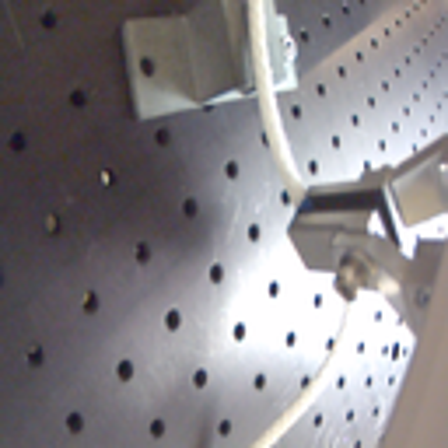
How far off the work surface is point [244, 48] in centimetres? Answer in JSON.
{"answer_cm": 2.8}
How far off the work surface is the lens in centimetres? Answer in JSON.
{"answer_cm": 12.8}
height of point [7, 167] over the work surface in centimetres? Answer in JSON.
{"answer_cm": 0.0}
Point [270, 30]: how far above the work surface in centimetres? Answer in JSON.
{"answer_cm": 2.8}
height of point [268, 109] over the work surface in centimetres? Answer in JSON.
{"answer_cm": 3.4}
